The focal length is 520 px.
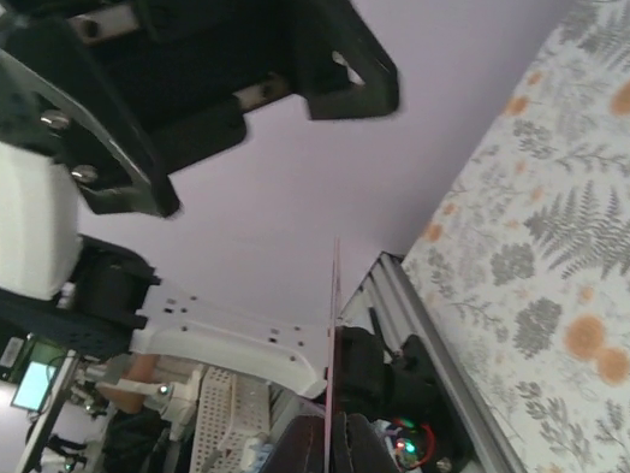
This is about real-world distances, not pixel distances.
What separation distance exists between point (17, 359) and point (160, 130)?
91.5cm

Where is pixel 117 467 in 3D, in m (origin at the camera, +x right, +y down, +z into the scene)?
(-1.326, 1.549, 3.416)

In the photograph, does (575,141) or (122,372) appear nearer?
(575,141)

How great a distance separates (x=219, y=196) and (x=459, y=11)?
42.8 centimetres

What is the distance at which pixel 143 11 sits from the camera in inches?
7.10

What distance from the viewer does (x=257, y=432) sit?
0.97 m

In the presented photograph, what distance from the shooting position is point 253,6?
0.19m

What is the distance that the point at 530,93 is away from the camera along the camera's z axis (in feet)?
2.20

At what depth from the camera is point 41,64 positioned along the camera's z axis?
0.504 ft

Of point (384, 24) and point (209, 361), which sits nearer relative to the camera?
point (209, 361)

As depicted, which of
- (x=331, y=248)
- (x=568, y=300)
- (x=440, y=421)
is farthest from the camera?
(x=331, y=248)

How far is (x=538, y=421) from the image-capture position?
1.500ft

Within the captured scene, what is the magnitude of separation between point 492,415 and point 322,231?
16.14 inches

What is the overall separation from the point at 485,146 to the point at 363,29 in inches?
23.87

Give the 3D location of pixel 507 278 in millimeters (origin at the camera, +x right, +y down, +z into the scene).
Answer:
(216, 47, 571)

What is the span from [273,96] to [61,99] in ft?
0.31

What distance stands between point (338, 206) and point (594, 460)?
0.51 metres

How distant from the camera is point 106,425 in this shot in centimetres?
349.9

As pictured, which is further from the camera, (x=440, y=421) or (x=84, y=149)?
(x=440, y=421)

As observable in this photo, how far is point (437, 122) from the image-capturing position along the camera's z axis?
2.543 feet

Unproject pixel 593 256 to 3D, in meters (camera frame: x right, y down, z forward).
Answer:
(0.261, 0.019, 0.476)

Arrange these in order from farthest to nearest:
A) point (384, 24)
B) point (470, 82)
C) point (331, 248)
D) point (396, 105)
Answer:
point (331, 248)
point (470, 82)
point (384, 24)
point (396, 105)

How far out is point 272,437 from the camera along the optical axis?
963 mm
